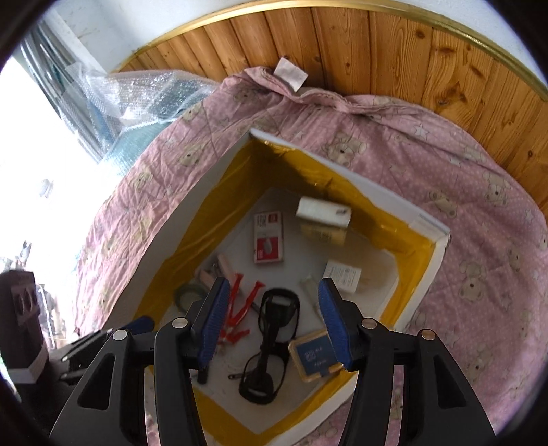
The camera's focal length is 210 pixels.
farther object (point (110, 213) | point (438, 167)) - Point (110, 213).
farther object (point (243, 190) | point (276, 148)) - Point (243, 190).
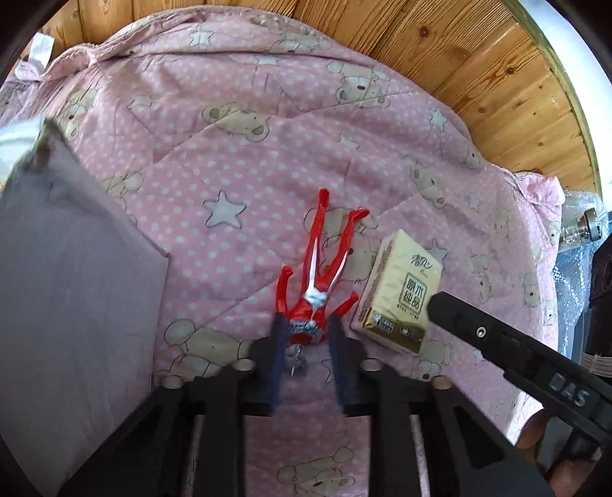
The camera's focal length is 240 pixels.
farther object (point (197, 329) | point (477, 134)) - Point (477, 134).
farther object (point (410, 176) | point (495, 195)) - Point (495, 195).
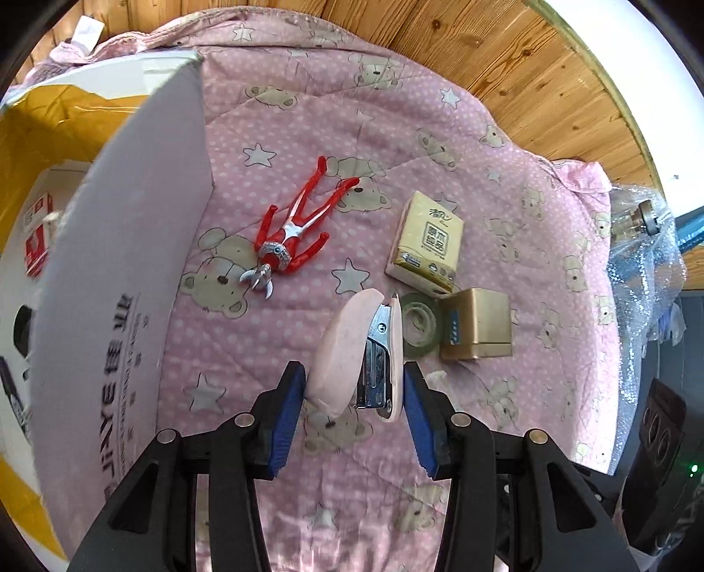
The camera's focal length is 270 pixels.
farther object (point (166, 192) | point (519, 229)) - Point (519, 229).
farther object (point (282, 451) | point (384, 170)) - Point (384, 170).
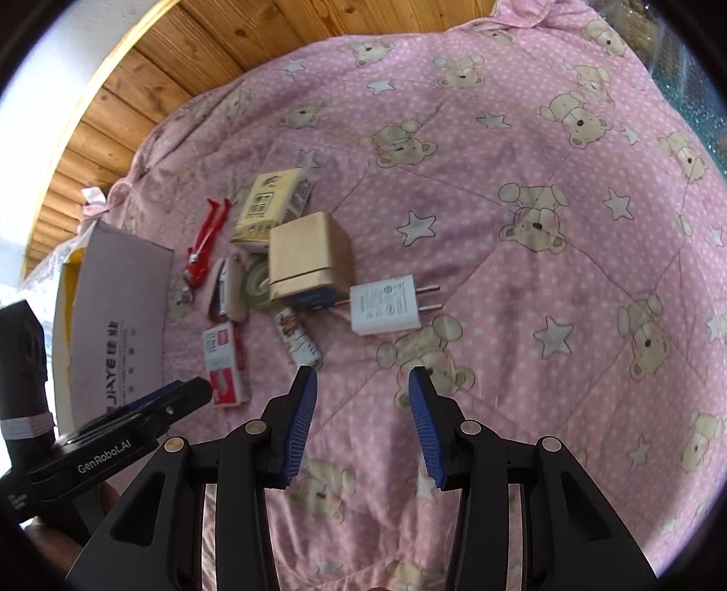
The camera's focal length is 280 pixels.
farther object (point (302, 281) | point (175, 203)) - Point (175, 203).
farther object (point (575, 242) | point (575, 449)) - Point (575, 242).
